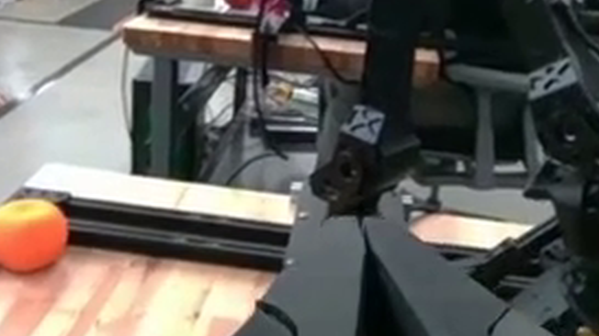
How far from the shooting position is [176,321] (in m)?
0.661

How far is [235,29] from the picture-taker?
1755 mm

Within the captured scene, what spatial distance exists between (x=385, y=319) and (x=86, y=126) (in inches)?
133.31

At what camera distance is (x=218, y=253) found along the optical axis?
0.756 m

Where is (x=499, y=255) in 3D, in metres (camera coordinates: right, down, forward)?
(0.202, 0.088, 0.723)

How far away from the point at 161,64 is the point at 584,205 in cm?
141.3

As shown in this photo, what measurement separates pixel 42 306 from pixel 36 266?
0.057m

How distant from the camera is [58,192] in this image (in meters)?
0.840

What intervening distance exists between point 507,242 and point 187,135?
1.564 metres

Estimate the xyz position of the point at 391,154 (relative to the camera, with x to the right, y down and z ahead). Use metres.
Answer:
(0.091, -0.014, 0.697)

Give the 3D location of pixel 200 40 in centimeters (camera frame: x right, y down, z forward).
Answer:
(-23.7, -30.9, 170.6)

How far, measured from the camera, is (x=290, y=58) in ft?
5.626

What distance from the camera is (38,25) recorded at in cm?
480.1

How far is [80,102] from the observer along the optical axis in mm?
3573

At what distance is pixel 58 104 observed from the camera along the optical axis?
3516 mm

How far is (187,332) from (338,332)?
1.982 ft

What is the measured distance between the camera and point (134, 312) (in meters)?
0.667
